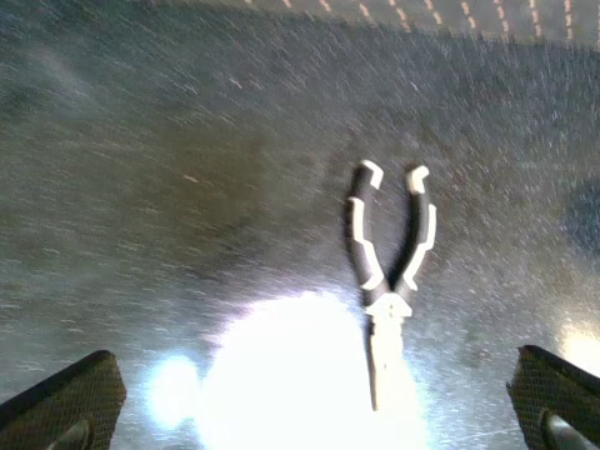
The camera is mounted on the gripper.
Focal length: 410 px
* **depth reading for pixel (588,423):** 6.7 centimetres
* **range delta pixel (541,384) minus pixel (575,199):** -22.6 centimetres
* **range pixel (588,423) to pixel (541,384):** 1.5 centimetres
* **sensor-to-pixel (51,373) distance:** 23.7 centimetres
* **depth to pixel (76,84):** 25.5 centimetres
